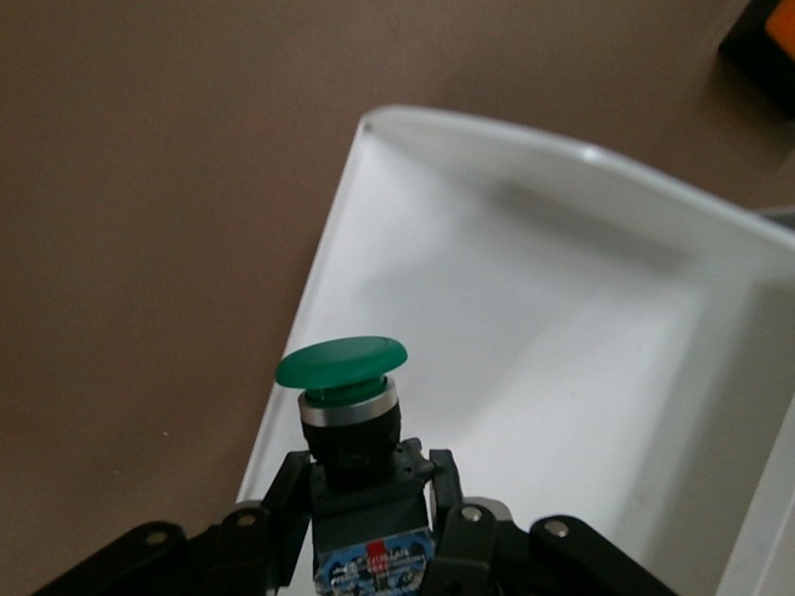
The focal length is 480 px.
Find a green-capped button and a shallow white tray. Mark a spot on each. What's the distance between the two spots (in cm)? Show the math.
Green-capped button: at (340, 371), depth ≈ 12.9 cm
Shallow white tray: at (591, 313), depth ≈ 22.6 cm
Difference across the image ≈ 10.7 cm
Depth difference = 22.6 − 12.9 = 9.7 cm
Distance = √(difference across the image² + depth difference²) = √(10.7² + 9.7²) = 14.4 cm
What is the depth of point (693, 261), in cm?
22.9
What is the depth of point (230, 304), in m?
0.273
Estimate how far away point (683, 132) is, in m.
0.306
